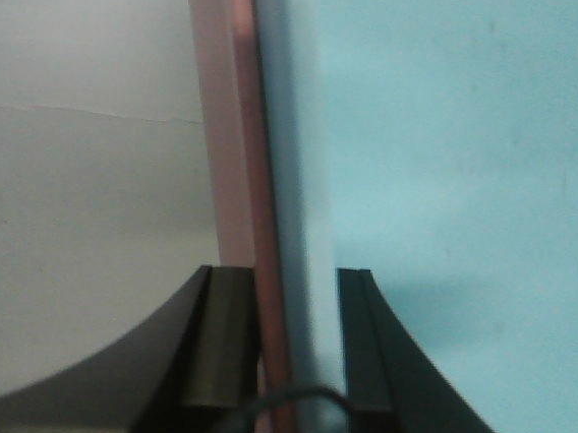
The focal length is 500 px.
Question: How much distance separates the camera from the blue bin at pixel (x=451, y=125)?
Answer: 20 cm

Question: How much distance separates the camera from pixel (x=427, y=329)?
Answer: 20 cm

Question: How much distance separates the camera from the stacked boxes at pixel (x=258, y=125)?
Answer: 9 cm

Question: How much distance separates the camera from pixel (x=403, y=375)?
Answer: 8 cm

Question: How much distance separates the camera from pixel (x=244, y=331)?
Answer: 8 cm

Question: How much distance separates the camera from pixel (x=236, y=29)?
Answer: 9 cm

